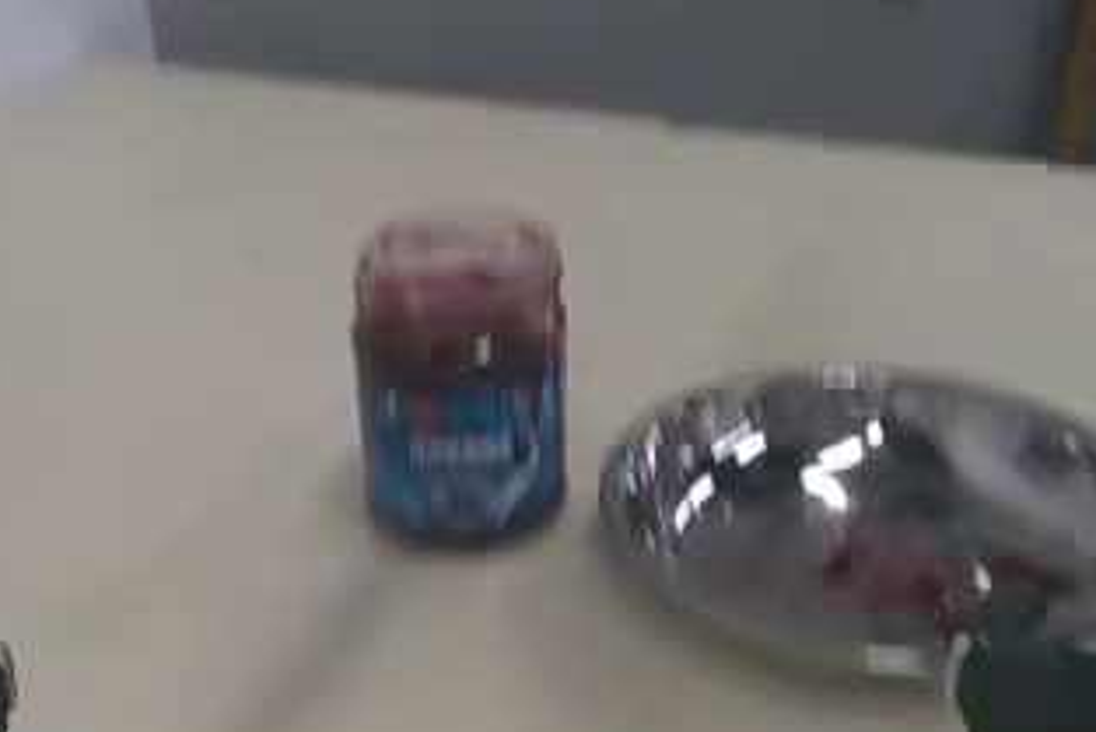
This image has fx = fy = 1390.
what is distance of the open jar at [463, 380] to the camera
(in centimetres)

34.4

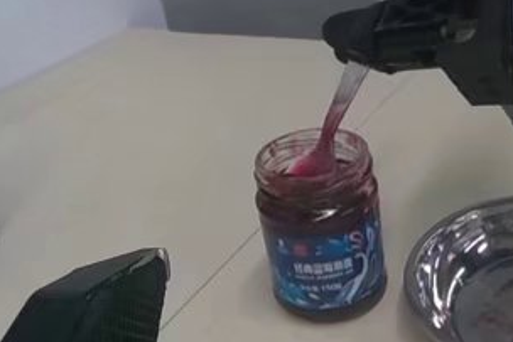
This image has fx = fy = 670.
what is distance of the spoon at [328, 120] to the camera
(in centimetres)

30.4

